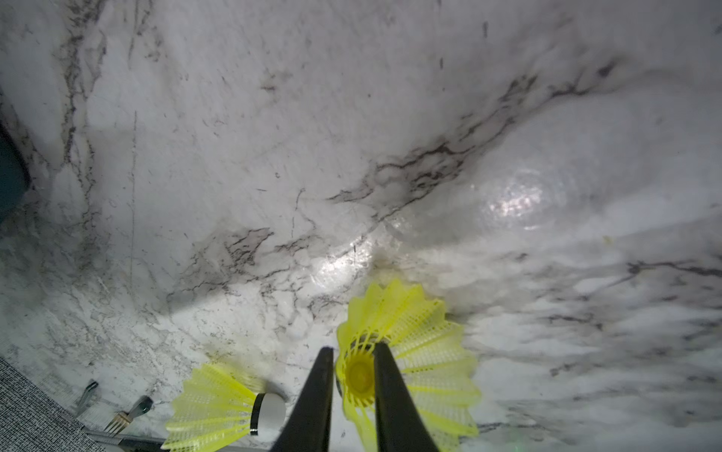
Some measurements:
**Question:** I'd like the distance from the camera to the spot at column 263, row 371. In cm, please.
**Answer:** 20.4

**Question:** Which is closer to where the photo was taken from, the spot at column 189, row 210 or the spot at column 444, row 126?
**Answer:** spot at column 444, row 126

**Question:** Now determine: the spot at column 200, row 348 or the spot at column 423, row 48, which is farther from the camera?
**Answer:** spot at column 200, row 348

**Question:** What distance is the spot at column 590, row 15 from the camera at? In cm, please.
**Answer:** 6.7

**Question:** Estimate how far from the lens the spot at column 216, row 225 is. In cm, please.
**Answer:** 14.6

